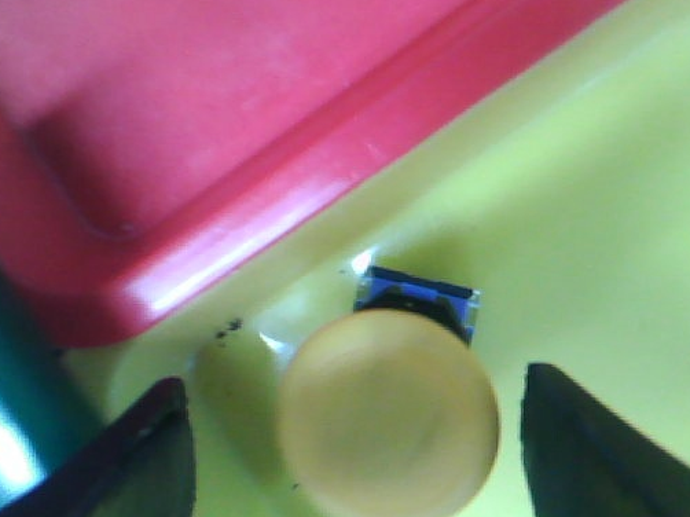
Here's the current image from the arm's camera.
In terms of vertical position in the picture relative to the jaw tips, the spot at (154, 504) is further down.
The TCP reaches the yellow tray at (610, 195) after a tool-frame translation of 6.4cm to the right, 2.0cm up and 7.0cm forward.
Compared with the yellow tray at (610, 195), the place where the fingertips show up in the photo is lower.
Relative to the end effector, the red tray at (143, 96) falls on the left.
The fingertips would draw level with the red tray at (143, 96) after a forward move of 8.7cm.
